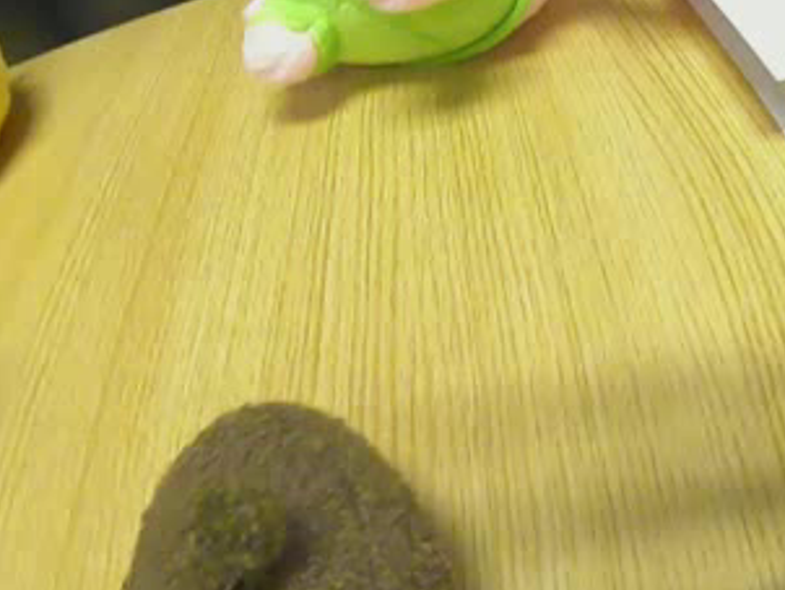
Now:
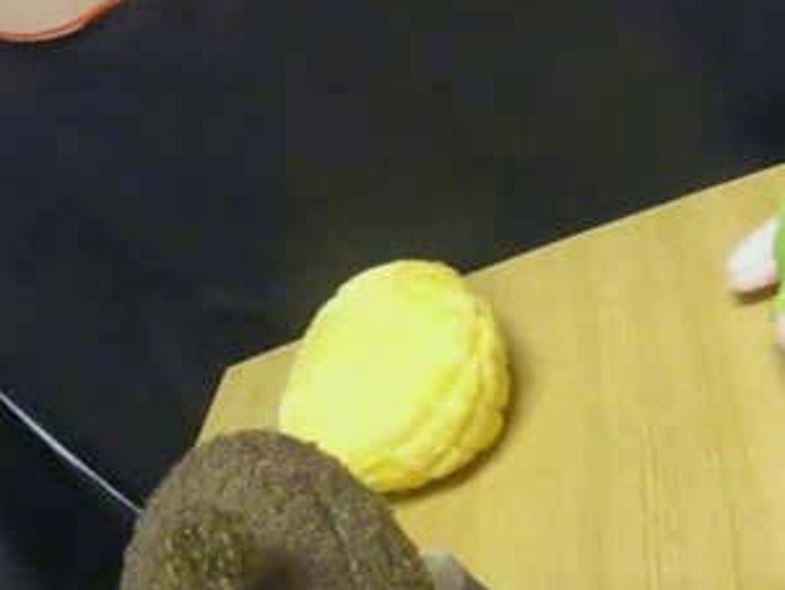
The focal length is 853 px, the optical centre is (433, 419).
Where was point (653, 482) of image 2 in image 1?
[87, 232]
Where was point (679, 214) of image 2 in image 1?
out of view
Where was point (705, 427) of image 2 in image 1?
[164, 176]
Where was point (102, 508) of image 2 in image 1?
out of view
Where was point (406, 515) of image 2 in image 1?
out of view
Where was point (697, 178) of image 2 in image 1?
out of view
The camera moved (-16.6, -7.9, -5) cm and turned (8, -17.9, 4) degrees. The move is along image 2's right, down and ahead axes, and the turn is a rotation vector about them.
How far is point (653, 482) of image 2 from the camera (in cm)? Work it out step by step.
In image 1: (87, 232)
Lens distortion: too large to triangulate
Depth ~ 46.3 cm
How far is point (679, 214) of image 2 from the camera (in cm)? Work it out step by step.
In image 1: out of view, so can't triangulate
Depth ~ 63.4 cm
